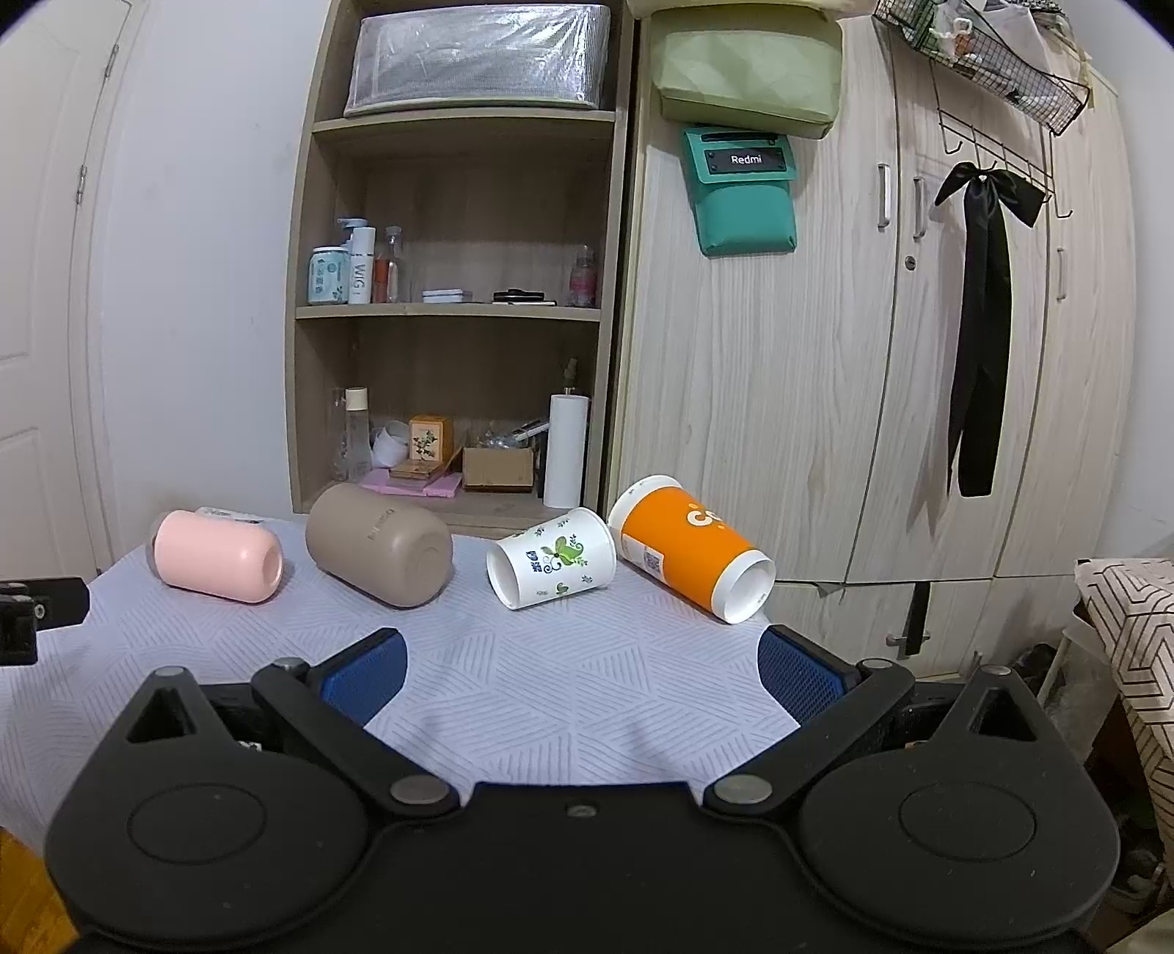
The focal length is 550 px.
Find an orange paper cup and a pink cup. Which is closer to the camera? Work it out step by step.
Orange paper cup: pixel (679, 541), depth ≈ 42.8 cm
Pink cup: pixel (193, 551), depth ≈ 34.0 cm
Compare the depths: 34.0 < 42.8
Answer: pink cup
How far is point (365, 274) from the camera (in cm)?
73.8
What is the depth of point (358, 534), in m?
0.369
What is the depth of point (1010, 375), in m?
0.689
